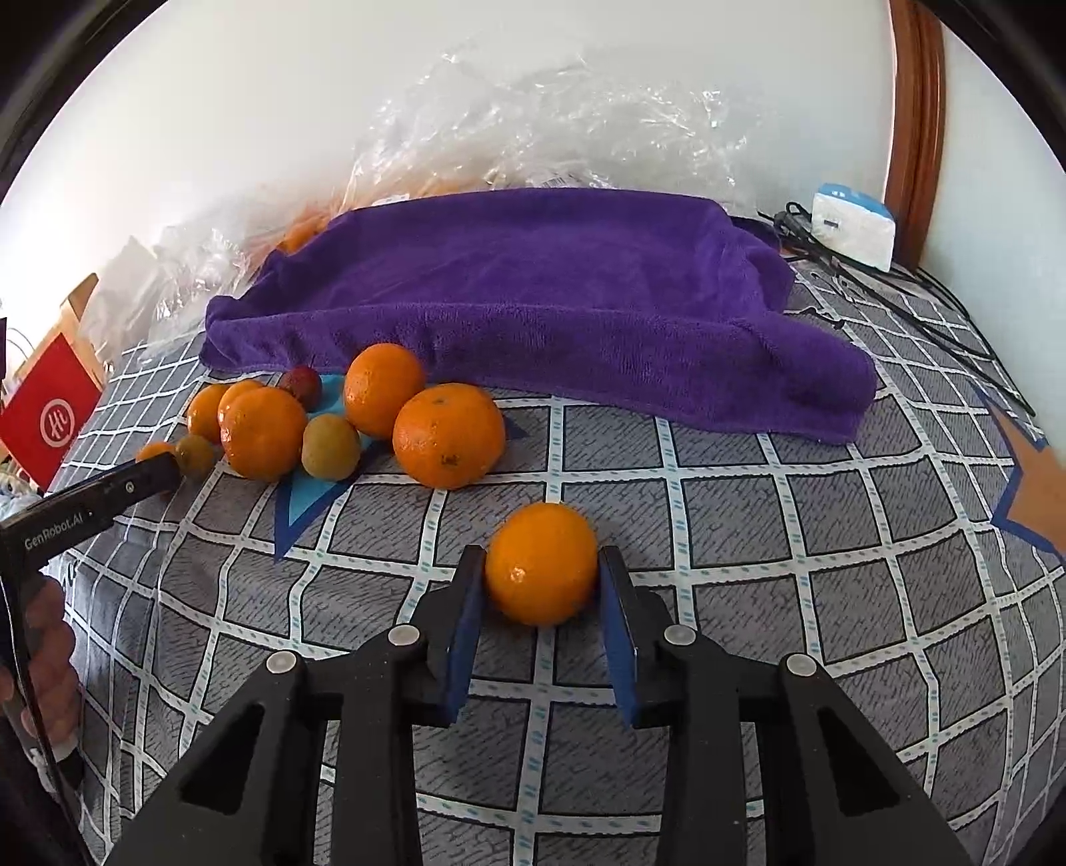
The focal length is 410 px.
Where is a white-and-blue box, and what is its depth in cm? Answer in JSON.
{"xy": [852, 222], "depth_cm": 25.4}
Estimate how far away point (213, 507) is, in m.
0.149
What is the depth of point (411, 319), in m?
0.169
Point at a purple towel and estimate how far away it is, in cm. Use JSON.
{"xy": [533, 293], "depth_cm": 22.7}
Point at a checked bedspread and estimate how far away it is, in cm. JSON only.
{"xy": [765, 533], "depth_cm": 12.4}
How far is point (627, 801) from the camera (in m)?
0.075
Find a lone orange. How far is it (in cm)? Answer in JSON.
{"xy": [541, 563], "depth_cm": 9.9}
